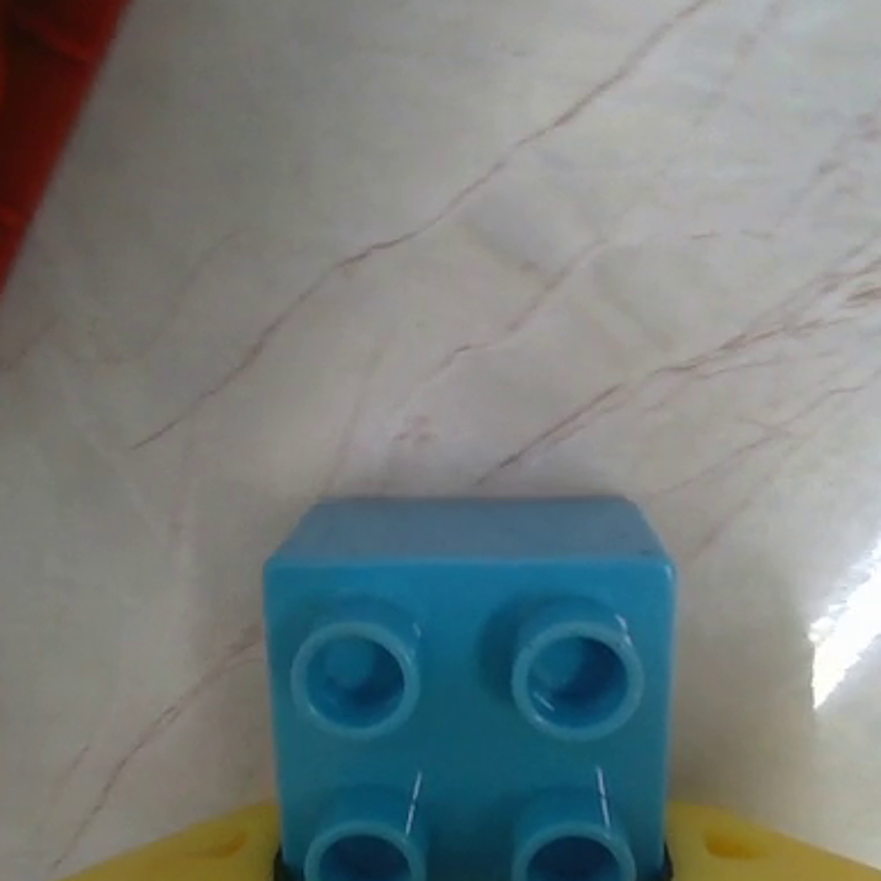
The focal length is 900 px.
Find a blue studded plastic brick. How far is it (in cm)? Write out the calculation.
Location: (473, 649)
Edges: (279, 779), (665, 779)
Apparent size = 665 - 279 = 386 px
Physical size ~ 3.1 cm
Depth = focal length * physical size / apparent size = 900 * 3.1 / 386 = 7.2 cm
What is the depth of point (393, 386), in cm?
8.5
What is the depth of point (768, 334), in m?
0.082
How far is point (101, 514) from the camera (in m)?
0.090
